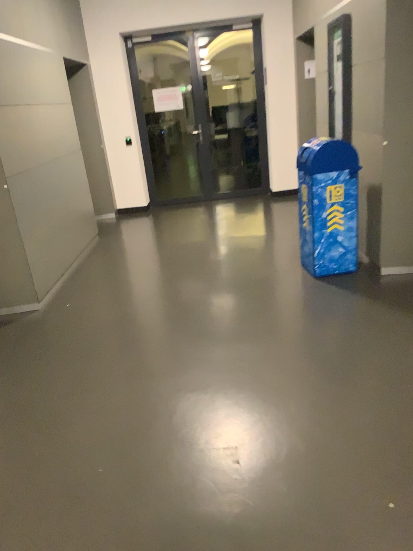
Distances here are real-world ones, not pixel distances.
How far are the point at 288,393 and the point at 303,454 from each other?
0.42 metres

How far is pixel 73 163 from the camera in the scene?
193 inches

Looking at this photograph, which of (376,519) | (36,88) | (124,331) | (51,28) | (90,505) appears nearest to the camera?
(376,519)

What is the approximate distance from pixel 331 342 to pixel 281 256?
161 centimetres

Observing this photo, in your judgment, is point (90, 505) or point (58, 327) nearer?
point (90, 505)

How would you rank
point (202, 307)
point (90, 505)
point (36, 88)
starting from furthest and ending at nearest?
1. point (36, 88)
2. point (202, 307)
3. point (90, 505)

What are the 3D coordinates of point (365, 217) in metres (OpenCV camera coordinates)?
(1.32, -0.43, 3.75)

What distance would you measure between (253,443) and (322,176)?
2.14 metres

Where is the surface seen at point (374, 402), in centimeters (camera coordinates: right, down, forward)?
(80, 63, 217)

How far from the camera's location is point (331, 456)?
6.21 feet

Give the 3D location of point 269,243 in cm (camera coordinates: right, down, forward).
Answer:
(64, -27, 461)

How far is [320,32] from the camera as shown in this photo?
4734mm

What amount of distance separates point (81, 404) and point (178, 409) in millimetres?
547

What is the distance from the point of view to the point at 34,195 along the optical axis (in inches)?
150

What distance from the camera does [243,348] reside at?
2797mm

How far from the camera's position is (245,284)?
3.73 meters

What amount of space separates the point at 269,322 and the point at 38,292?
6.30 feet

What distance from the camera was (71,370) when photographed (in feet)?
9.19

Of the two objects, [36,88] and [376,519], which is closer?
[376,519]

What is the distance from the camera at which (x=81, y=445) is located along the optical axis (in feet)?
7.05

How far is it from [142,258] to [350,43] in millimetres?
2697

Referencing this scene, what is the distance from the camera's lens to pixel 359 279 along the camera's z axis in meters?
3.57

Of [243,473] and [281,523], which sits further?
[243,473]
